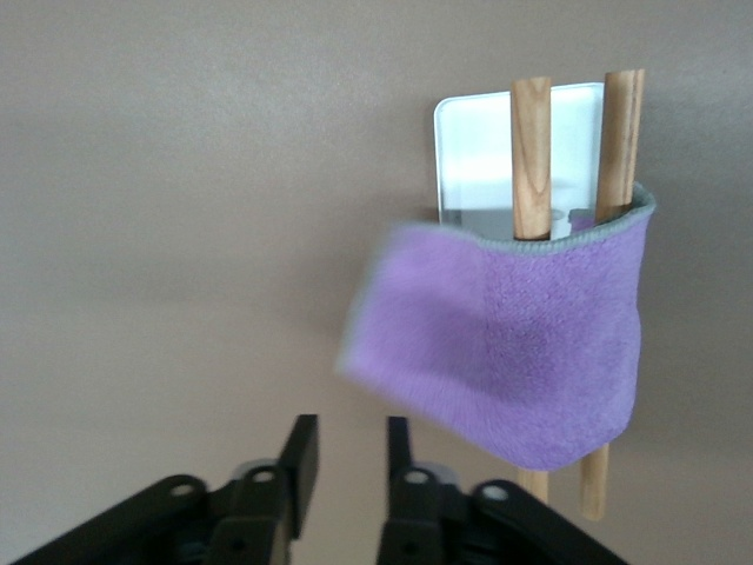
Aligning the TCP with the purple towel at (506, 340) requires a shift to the right.
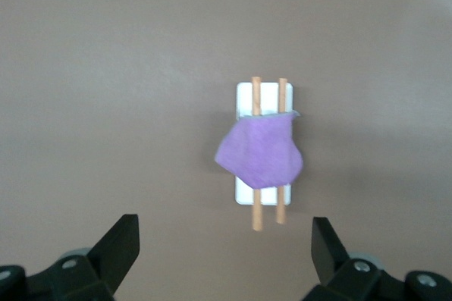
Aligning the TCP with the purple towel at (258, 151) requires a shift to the right.
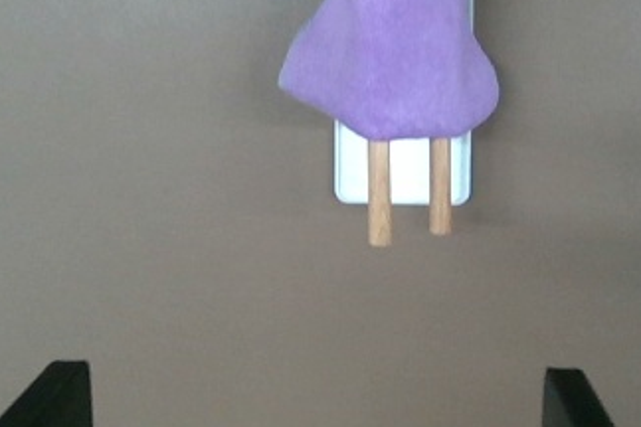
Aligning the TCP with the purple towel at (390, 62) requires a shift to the right.
